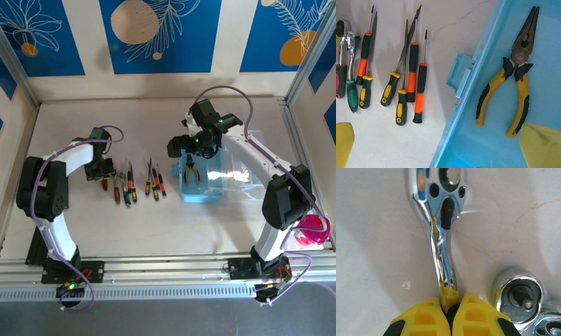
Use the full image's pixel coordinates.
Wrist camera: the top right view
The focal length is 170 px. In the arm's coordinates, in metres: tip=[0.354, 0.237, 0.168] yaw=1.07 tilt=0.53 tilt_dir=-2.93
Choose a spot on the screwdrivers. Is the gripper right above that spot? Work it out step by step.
Screwdrivers: at (412, 76)
Where the gripper would land: (465, 99)
Error right in the image ≈ -0.096 m
Error up in the image ≈ 0.015 m
Image right, in the arm's axes = (cos(yaw), sin(yaw)) = (cos(1.07), sin(1.07)) = (0.480, 0.877)
Image up, in the arm's axes = (-sin(yaw), cos(yaw)) = (-0.877, 0.480)
Move = error right · image right + error up · image up = -0.096 · (0.480, 0.877) + 0.015 · (-0.877, 0.480) = (-0.059, -0.077) m
New position = tip + move = (0.354, 0.237) + (-0.059, -0.077) = (0.295, 0.160) m
Length of the move = √((-0.059)² + (-0.077)²) = 0.097 m
Lined up (within 0.02 m)? 0.097 ≥ 0.02, so no
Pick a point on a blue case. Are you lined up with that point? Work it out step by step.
Blue case: at (554, 25)
Where the gripper would land: (465, 99)
Error right in the image ≈ 0.090 m
Error up in the image ≈ 0.082 m
Image right, in the arm's axes = (cos(yaw), sin(yaw)) = (cos(1.07), sin(1.07)) = (0.480, 0.877)
Image up, in the arm's axes = (-sin(yaw), cos(yaw)) = (-0.877, 0.480)
Move = error right · image right + error up · image up = 0.090 · (0.480, 0.877) + 0.082 · (-0.877, 0.480) = (-0.029, 0.118) m
New position = tip + move = (0.354, 0.237) + (-0.029, 0.118) = (0.325, 0.355) m
Length of the move = √((-0.029)² + 0.118²) = 0.122 m
Lined up (within 0.02 m)? 0.122 ≥ 0.02, so no
